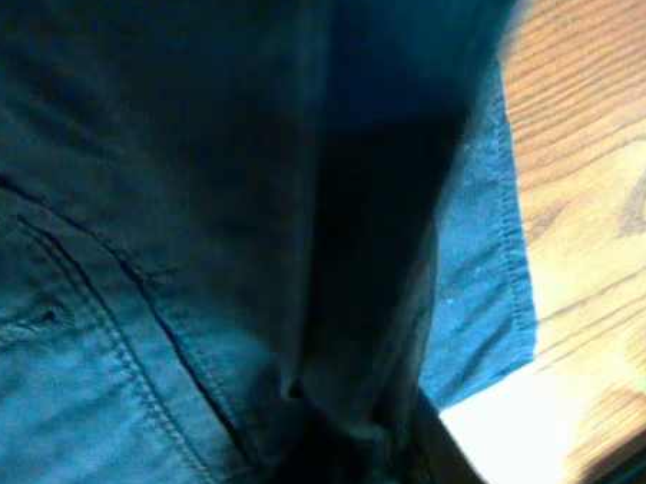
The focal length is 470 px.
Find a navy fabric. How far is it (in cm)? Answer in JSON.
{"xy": [481, 331], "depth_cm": 24.2}
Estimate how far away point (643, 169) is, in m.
0.254
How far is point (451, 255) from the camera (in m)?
0.223
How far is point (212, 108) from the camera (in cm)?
17.4
